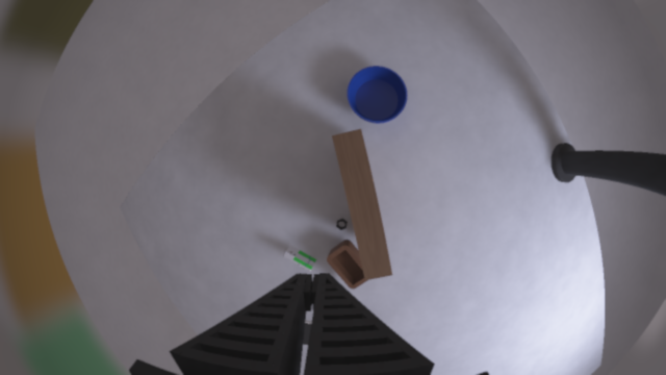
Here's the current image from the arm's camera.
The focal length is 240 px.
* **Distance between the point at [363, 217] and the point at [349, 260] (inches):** 8
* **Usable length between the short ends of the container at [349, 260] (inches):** 3
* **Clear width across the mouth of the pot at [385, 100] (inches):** 4
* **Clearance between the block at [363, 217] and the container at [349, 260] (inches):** 1
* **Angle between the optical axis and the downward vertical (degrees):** 10
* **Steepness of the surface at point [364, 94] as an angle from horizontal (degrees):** 0
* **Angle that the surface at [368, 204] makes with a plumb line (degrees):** 90
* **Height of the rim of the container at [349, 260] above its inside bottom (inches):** 1
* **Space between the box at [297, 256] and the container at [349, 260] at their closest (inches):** 1
